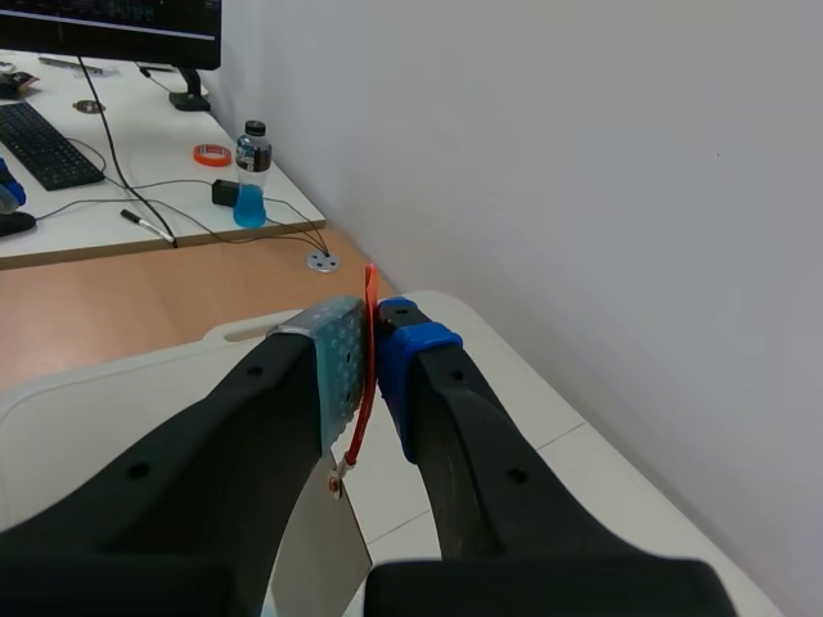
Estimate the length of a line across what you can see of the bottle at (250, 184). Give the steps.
True size ~ 22.6 cm
Opposite edges: (247, 227), (257, 120)
Apparent size = sqrt((257 - 247)**2 + (227 - 120)**2) = 107 px
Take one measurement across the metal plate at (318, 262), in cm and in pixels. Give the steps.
True size ~ 7.3 cm
Opposite edges: (306, 259), (340, 265)
Apparent size = sqrt((340 - 306)**2 + (265 - 259)**2) = 35 px
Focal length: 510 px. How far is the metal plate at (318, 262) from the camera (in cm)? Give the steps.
Distance from the camera = focal length * true size / apparent size = 510 * 7.3 / 35 = 106.4 cm
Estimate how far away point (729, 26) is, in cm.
51.4
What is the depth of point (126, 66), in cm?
161.4
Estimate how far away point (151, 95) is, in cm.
148.5
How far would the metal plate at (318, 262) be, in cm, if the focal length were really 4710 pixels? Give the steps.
Distance from the camera = focal length * true size / apparent size = 4710 * 7.3 / 35 = 982.4 cm
